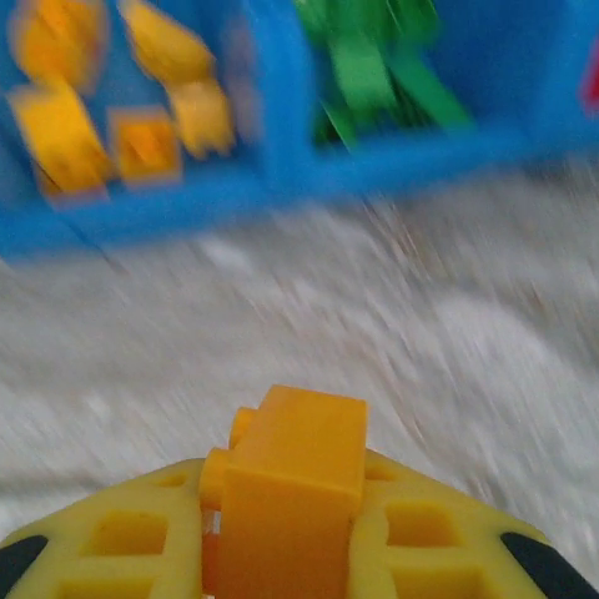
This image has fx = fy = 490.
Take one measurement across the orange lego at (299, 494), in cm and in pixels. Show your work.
Real span ≈ 2.4 cm
Opposite edges: (200, 490), (360, 497)
Span in pixels = √((360 - 200)² + (497 - 490)²) = 160 px
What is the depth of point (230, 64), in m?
0.269
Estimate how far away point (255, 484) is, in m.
0.066
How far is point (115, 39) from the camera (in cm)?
33.3
